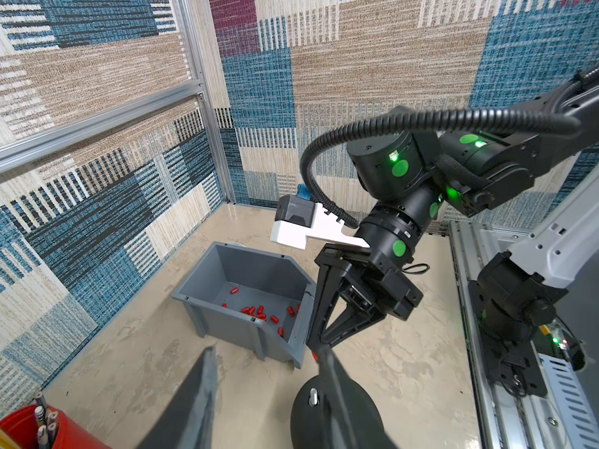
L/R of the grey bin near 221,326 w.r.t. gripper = left
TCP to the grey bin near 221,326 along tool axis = 27.3 cm
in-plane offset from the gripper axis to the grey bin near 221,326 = left: 9.0 cm; down: 29.6 cm
